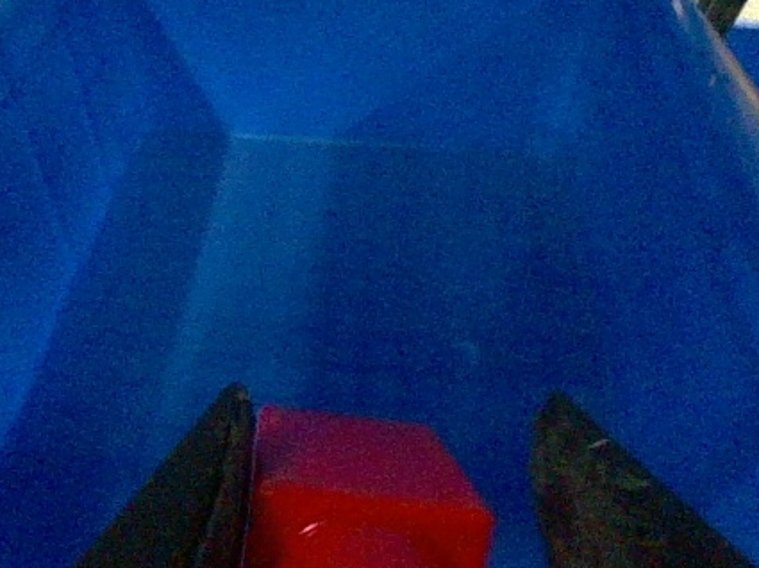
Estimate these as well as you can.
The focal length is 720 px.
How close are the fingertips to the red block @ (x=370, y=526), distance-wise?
0.9 inches

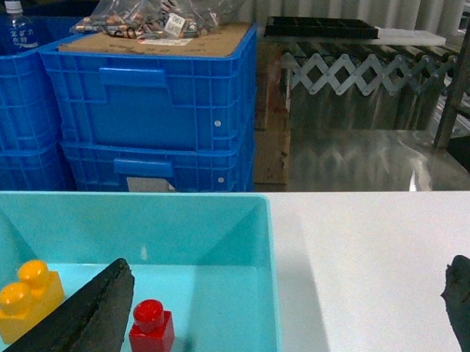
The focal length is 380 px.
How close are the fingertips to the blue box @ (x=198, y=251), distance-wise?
14.1 inches

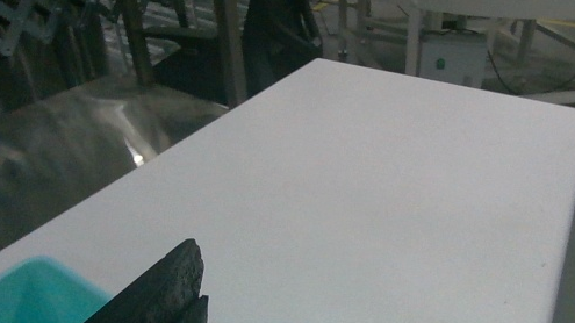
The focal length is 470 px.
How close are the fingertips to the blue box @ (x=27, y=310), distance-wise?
12.3 inches

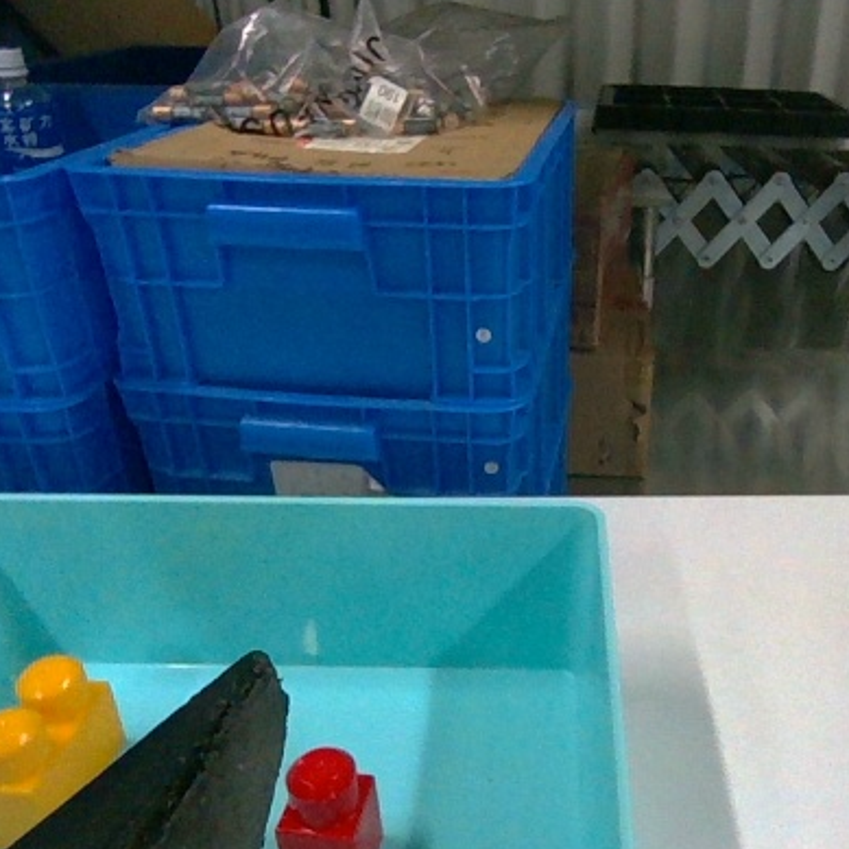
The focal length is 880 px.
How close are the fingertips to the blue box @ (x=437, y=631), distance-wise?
14.0 inches

